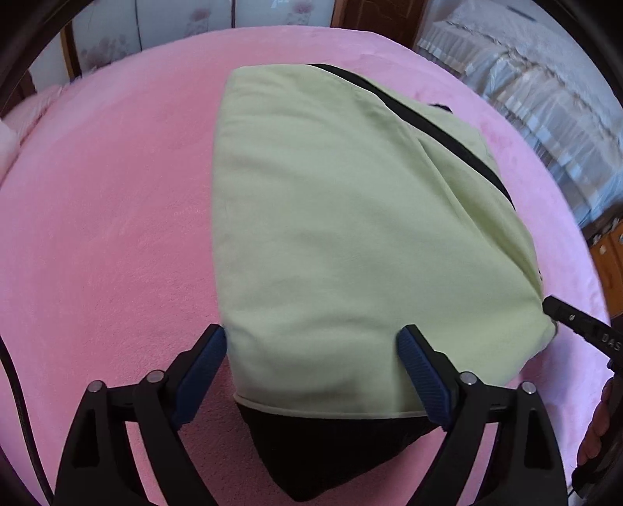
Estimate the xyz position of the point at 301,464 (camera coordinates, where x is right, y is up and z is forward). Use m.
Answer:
(-0.005, -0.101, 0.088)

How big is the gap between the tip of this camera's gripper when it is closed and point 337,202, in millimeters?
71

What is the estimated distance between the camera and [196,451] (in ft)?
0.311

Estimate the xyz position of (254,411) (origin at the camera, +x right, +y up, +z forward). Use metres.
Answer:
(-0.028, -0.073, 0.100)

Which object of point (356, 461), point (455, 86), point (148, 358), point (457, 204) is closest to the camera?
point (356, 461)

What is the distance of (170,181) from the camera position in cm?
17.2

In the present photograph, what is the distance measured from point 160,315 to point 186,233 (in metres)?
0.062

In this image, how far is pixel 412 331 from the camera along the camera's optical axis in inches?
3.95

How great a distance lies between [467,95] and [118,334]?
80.2 centimetres

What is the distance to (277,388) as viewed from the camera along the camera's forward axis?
0.102 metres

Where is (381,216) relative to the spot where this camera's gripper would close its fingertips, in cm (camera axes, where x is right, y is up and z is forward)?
(4.2, 6.2, 0.3)

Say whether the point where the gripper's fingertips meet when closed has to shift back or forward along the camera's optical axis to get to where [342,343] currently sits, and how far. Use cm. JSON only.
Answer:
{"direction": "back", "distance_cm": 2.5}

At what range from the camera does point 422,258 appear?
0.132 m

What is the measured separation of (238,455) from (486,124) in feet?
2.032

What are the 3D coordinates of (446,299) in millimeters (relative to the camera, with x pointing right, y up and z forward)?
(83, -22, 129)

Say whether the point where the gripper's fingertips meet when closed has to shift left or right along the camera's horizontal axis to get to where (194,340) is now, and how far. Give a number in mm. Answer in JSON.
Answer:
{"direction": "left", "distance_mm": 69}

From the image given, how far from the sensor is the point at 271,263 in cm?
12.1

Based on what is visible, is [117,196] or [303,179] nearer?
[303,179]

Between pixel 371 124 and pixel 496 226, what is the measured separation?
127mm

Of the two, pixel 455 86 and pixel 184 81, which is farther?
pixel 455 86

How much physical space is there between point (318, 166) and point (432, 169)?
84mm

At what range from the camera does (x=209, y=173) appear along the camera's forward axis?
0.184 meters

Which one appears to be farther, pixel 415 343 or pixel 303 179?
pixel 303 179

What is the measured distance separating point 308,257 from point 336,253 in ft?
0.048

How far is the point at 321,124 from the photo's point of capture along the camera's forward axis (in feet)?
0.495

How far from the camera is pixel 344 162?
143mm

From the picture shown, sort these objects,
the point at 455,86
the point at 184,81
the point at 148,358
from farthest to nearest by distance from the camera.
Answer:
the point at 455,86 > the point at 184,81 > the point at 148,358
